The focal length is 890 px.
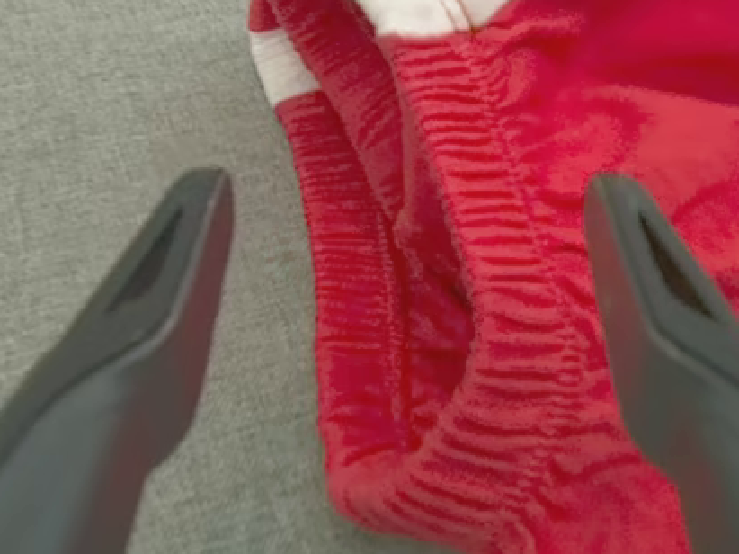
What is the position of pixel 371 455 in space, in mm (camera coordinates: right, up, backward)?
(0, -27, -141)

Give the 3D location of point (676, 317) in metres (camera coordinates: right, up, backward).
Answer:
(0.029, -0.004, -0.084)

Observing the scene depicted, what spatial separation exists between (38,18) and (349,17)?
0.290ft

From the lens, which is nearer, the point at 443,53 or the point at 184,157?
the point at 443,53

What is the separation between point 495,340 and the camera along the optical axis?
4.41 inches

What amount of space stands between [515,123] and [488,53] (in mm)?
11

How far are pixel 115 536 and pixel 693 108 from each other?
103 millimetres

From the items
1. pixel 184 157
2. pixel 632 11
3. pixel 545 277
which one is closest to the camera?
pixel 545 277

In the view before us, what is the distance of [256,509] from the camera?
0.487ft

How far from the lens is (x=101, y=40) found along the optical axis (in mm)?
198

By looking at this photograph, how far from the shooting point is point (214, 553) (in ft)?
0.47

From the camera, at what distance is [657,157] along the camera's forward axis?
0.425 feet

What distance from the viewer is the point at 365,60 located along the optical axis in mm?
152

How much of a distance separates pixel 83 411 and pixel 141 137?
0.12m

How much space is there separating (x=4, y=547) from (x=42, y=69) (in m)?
0.15

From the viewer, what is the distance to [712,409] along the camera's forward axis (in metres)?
0.08

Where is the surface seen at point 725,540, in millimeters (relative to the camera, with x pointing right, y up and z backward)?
(28, -21, -72)

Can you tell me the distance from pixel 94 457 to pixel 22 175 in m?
0.12

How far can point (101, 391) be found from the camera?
78 mm

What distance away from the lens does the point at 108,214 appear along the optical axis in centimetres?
17.2

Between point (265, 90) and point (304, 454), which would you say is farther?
point (265, 90)

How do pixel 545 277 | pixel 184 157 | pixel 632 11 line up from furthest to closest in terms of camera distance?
pixel 184 157 → pixel 632 11 → pixel 545 277

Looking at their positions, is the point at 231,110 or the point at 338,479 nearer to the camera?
the point at 338,479
